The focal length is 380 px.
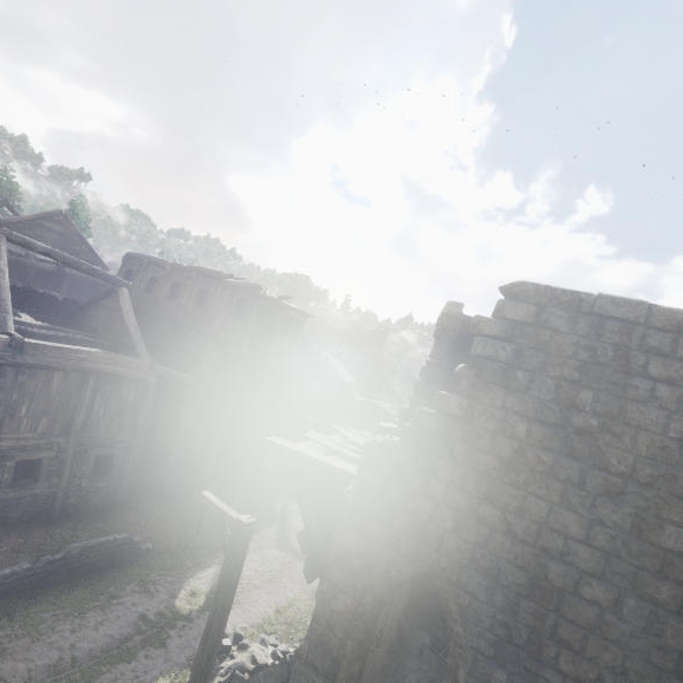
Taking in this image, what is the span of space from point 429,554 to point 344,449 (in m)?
3.78

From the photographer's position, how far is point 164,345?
19186mm

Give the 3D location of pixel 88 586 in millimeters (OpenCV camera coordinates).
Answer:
(-7063, 6821, 10547)

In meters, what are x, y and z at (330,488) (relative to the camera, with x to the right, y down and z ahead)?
(-0.32, 4.04, 10.48)

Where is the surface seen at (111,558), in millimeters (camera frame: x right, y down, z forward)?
(-7272, 6848, 11967)

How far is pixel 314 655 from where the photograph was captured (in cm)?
793

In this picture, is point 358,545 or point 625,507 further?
point 358,545

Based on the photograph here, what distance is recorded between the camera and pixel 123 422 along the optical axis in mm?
14524

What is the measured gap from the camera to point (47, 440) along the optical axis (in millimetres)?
12565

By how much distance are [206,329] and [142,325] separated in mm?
4724

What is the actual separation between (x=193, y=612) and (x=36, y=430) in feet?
25.0

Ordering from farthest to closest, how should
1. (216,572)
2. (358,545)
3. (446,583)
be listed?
(216,572), (358,545), (446,583)

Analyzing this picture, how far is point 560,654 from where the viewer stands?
6333 millimetres

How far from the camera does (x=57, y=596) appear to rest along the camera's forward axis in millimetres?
10037

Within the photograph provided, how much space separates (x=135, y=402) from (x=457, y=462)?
12.9m

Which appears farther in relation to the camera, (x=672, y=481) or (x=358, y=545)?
(x=358, y=545)

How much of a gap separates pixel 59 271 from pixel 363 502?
90.6 ft

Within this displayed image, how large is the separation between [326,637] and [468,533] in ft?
12.3

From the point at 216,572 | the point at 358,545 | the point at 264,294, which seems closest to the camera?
the point at 358,545

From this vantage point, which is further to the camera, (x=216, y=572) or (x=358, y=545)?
(x=216, y=572)

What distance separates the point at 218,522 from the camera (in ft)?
25.4

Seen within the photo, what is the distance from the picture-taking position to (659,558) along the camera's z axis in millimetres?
5990

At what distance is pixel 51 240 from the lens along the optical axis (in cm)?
2678
